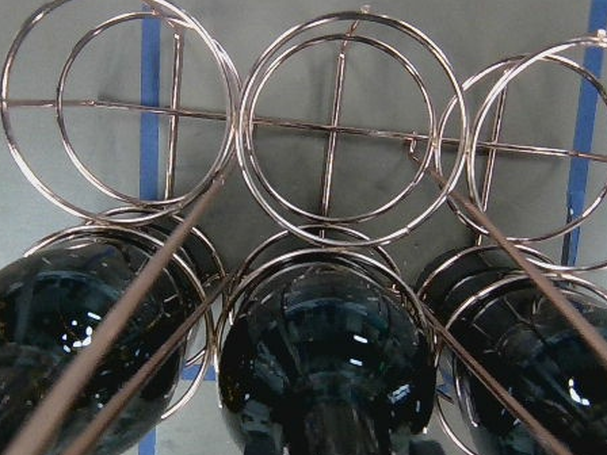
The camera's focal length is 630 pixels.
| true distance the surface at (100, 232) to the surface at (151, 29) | 14 cm. |
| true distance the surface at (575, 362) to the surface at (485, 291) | 6 cm. |
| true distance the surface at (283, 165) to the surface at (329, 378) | 19 cm. |
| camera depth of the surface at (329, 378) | 18 cm. |
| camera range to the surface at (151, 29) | 33 cm. |
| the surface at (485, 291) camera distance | 27 cm. |
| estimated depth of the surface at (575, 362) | 22 cm. |
